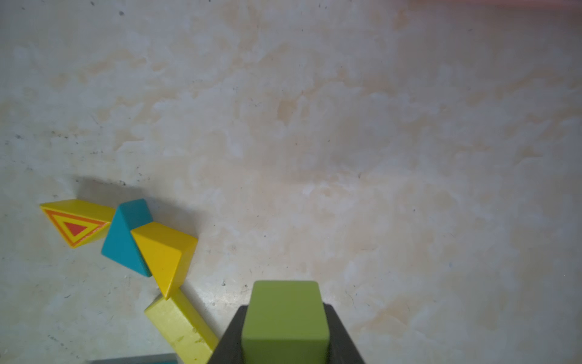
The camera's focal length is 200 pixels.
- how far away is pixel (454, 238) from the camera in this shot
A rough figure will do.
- 19 cm
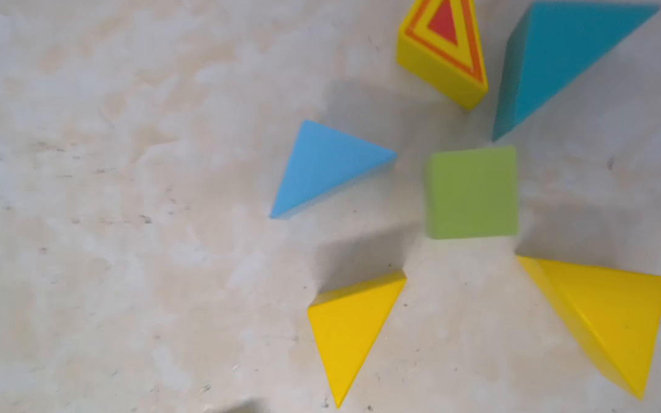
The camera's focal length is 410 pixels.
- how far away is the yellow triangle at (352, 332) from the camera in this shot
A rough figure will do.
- 16 cm
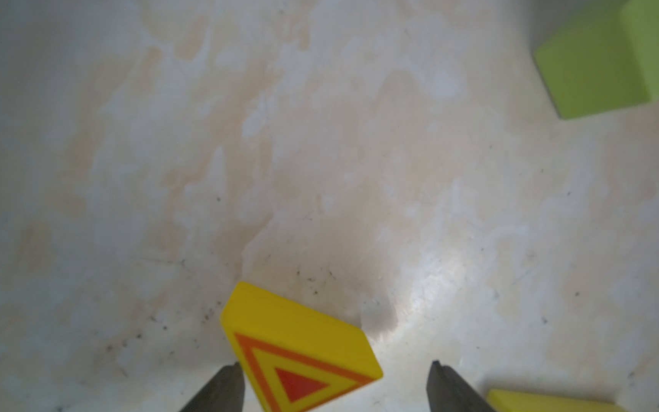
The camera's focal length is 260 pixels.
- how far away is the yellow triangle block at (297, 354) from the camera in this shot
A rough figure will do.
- 7 cm
